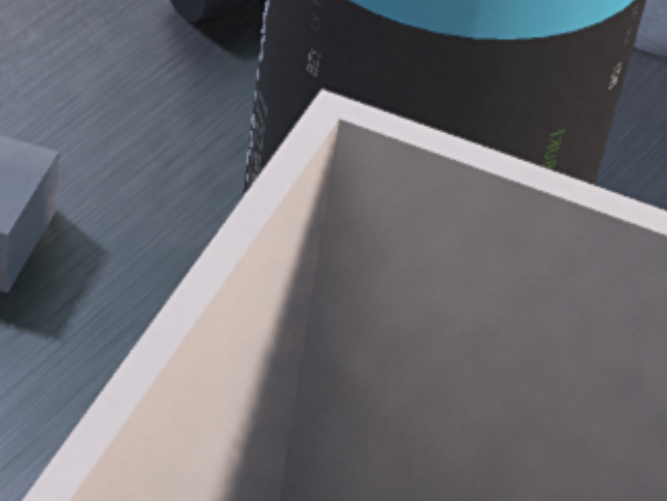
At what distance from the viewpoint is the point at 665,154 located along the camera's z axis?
67.5 cm

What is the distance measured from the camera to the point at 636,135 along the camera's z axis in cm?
68.0

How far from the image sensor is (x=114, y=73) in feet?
2.21

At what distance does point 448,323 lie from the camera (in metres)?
0.42

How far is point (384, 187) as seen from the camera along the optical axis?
0.40 m

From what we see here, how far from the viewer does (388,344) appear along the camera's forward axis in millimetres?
430

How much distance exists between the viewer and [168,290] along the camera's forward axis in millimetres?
601
